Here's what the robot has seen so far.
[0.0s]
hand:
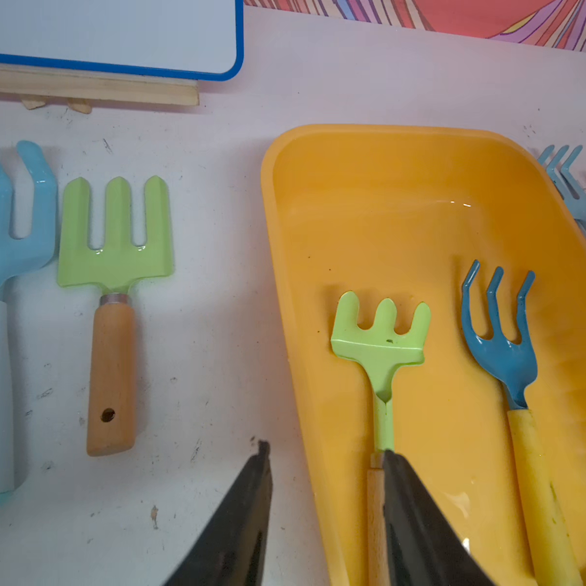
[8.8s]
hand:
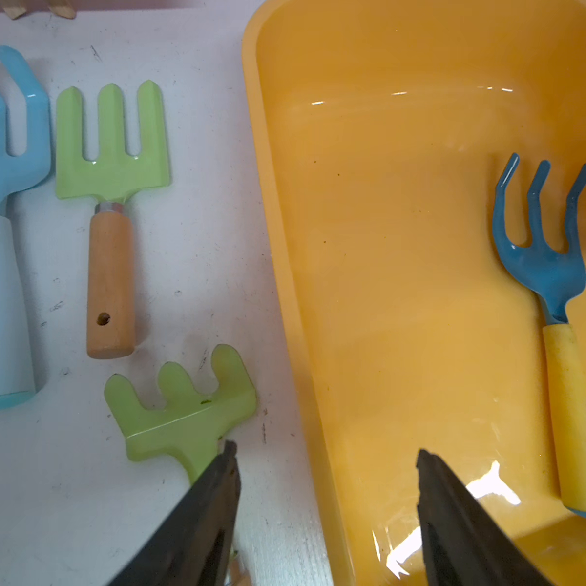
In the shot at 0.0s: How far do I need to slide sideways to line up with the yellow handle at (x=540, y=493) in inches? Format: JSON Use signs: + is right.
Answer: {"right_in": 5.8}
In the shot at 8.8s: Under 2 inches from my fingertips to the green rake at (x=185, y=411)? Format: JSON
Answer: {"answer": false}
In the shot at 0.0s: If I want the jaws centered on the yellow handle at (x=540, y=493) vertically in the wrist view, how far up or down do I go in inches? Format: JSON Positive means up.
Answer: {"up_in": -5.1}
